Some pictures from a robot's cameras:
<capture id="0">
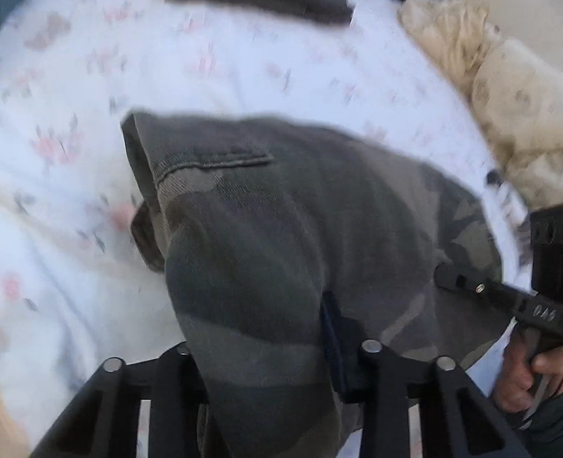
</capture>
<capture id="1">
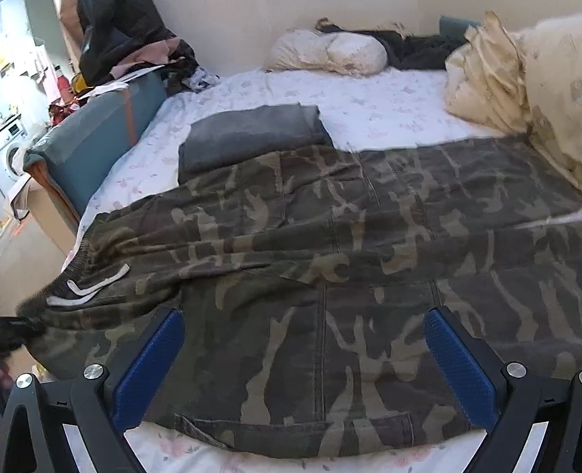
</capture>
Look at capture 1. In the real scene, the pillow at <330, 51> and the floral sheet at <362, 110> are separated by 52 centimeters, point to point.
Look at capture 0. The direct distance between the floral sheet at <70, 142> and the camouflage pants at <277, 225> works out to 18 centimeters.
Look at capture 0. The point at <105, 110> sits 15 centimeters from the camera.
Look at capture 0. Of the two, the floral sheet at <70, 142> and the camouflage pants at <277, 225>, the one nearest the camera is the camouflage pants.
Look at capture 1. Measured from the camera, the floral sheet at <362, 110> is 69 centimeters away.
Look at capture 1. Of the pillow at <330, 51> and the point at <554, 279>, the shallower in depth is the point at <554, 279>.
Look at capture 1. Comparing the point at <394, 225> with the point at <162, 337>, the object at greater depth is the point at <394, 225>.
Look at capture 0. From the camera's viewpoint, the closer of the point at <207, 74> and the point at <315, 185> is the point at <315, 185>.
